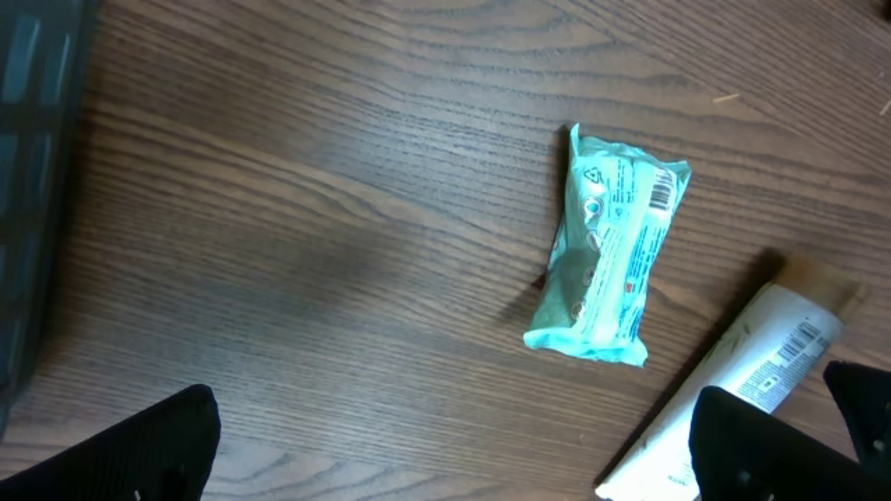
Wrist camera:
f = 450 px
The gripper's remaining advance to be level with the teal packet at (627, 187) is 6.3 in.
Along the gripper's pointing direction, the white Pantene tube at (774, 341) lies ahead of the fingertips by 6.3 in.
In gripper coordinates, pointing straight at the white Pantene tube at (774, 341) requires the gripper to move down.
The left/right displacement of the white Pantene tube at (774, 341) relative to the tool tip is 8.2 in to the right.
